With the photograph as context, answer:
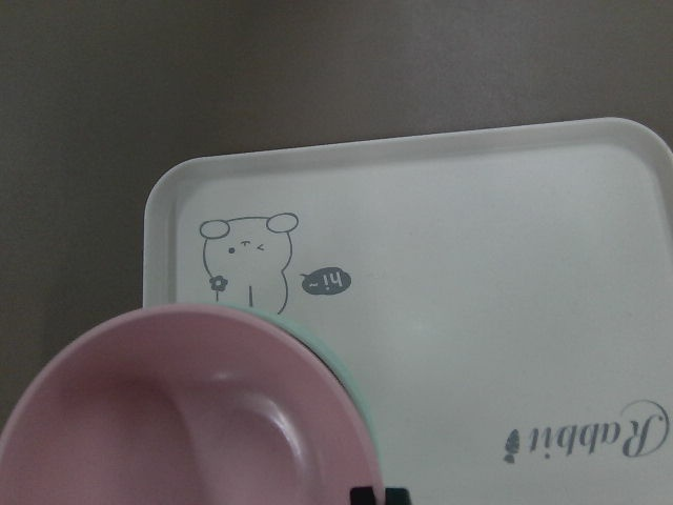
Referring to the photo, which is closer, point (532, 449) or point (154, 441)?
point (154, 441)

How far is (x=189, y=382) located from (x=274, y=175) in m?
0.138

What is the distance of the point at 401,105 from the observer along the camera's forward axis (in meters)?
0.305

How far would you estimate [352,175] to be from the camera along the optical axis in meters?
0.296

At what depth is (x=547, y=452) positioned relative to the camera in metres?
0.253

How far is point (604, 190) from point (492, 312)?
0.098 meters

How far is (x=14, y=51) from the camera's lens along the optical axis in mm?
335

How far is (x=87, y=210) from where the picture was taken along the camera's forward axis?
0.304m

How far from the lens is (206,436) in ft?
0.714

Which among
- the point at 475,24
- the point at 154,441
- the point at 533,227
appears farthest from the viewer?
the point at 475,24

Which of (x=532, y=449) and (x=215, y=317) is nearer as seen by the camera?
(x=215, y=317)

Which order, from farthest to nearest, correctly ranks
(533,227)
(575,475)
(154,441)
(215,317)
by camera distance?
1. (533,227)
2. (575,475)
3. (154,441)
4. (215,317)

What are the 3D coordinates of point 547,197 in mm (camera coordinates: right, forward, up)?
(122, 284, 31)

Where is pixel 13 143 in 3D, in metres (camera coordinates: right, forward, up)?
(-0.214, 0.319, 0.071)

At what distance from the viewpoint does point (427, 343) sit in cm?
27.0

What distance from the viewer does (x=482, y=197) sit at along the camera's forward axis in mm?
287

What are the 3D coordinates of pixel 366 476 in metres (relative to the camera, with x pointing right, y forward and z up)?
(0.010, 0.174, -0.081)

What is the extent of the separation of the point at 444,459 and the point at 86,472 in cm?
17.0

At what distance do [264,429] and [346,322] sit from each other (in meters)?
0.079

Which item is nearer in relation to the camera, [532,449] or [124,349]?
[124,349]

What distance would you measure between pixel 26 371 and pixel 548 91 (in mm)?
356

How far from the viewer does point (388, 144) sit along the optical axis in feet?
0.961

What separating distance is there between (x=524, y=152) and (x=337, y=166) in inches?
4.43
